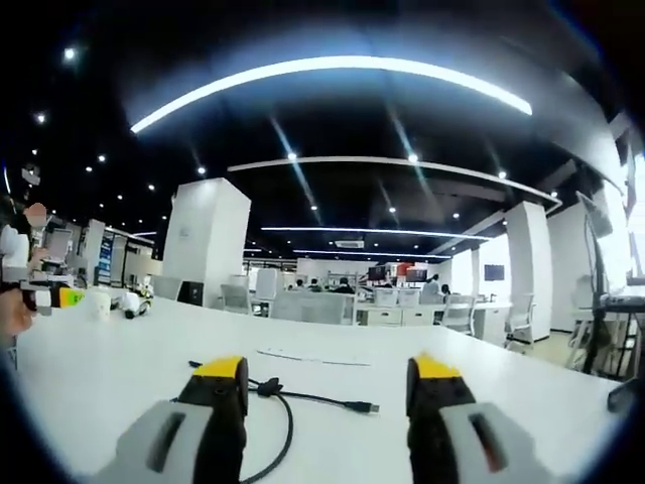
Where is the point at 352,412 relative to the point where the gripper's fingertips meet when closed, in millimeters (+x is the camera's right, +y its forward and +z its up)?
(28, 119, -168)

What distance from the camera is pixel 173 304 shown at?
3.571 ft

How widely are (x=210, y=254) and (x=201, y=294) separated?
601 mm

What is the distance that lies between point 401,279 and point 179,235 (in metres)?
5.185

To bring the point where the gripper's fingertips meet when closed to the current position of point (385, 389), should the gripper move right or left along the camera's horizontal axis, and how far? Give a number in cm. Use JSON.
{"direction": "right", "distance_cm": 9.9}

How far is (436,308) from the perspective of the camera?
7.648 ft

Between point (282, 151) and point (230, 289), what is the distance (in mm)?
2155

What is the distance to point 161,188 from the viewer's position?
11.228ft

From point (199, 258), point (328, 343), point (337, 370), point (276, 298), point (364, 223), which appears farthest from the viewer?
point (364, 223)

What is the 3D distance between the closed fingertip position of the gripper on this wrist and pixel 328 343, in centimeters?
58.7

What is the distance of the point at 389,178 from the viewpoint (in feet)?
11.201

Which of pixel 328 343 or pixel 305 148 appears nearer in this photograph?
pixel 328 343

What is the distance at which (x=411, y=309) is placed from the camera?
2.272 meters

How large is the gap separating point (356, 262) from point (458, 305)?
3.376 m

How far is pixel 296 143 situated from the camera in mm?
2760

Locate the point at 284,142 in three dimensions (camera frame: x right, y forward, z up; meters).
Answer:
(-0.582, 2.722, 1.671)

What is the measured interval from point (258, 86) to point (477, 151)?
305.3cm

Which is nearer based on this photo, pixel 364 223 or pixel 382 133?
pixel 382 133

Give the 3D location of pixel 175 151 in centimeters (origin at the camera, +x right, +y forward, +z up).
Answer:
(-246.0, 254.7, 175.7)

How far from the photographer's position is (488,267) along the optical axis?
3.409m

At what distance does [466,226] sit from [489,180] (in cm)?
234.1

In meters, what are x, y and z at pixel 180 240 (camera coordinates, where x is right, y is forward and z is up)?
(-2.264, 2.791, 0.278)

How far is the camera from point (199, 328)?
646 mm

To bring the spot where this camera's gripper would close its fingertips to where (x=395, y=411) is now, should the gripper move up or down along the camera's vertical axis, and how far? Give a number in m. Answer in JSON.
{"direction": "down", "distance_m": 0.170}

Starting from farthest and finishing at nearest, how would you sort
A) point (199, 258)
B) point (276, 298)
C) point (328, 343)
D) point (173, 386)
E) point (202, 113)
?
point (199, 258), point (202, 113), point (276, 298), point (328, 343), point (173, 386)

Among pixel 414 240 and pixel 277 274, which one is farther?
pixel 414 240

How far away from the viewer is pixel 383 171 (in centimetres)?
324.3
